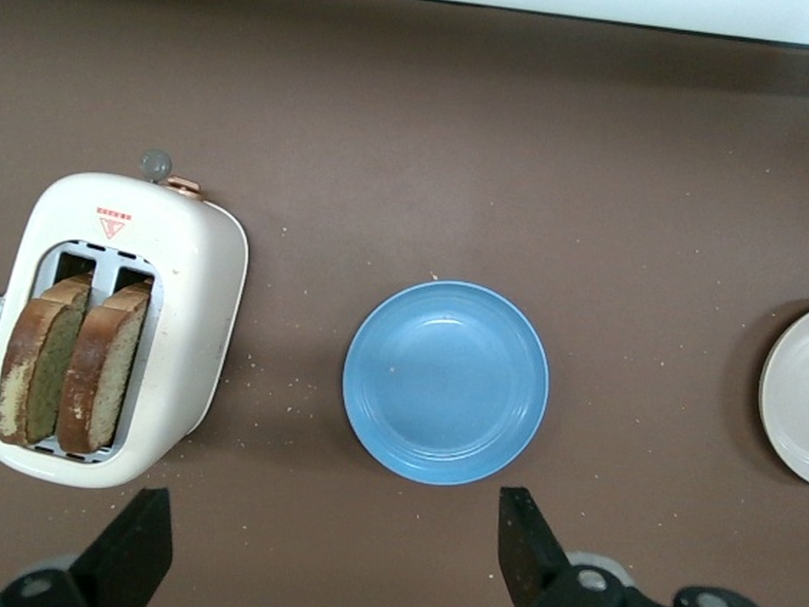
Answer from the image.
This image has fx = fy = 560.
> To close the horizontal gap between the bread slice seen at <98, 375> and the gripper by moving only the gripper, should it be shifted right or left?
left
> Which way should the white toaster seen at <124, 231> slide to get closer to the centre of the photo, left or right?
right
> If you push the bread slice seen at <98, 375> sideways from its right side, as seen from the camera, does it move toward the gripper or away from the gripper?
away from the gripper
> Pushing the white toaster seen at <124, 231> rightward: does that bring it nearer the image centre?
yes
